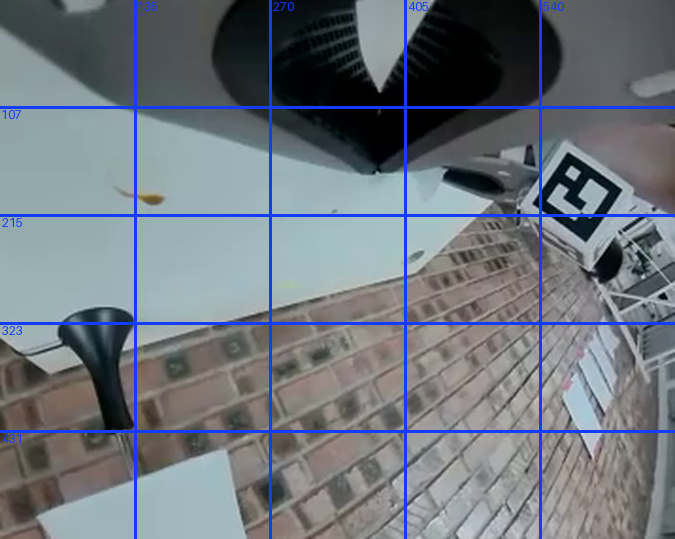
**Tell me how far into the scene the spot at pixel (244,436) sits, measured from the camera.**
395 millimeters.

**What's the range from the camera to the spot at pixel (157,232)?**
253 millimeters.

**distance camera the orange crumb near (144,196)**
215 millimeters.

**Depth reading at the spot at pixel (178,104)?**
66 millimeters.

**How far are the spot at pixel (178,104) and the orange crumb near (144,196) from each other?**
189 millimeters.

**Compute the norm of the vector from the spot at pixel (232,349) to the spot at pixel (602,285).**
2309 millimeters.

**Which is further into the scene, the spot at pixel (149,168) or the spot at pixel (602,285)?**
The spot at pixel (602,285).

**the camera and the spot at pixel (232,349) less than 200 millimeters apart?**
No.

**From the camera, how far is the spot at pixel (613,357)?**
1169 millimeters.

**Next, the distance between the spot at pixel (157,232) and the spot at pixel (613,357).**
2084 millimeters.

